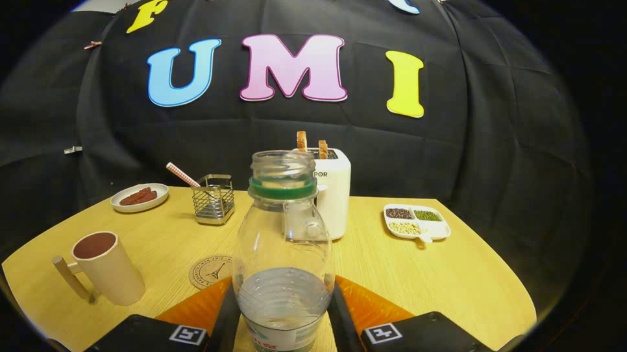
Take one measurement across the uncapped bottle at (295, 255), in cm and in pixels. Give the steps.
True size ≈ 4.8 cm
Endpoints: (236, 255), (331, 255)
Size in pixels = 331 − 236 = 95 px
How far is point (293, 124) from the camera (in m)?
0.643
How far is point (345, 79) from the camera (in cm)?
57.8
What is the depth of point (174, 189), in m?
0.690
